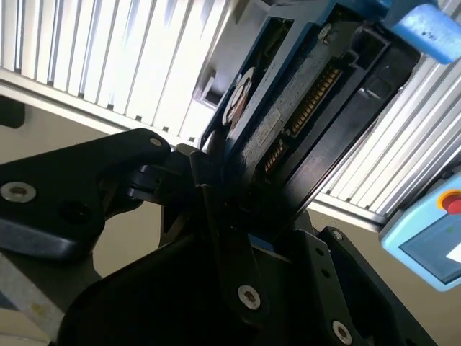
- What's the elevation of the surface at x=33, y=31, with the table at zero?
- The surface at x=33, y=31 is 0.0 centimetres above the table.
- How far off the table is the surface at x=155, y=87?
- Measured up from the table, the surface at x=155, y=87 is at 0.0 centimetres.
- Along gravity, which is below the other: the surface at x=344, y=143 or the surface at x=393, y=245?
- The one that's lower is the surface at x=393, y=245.
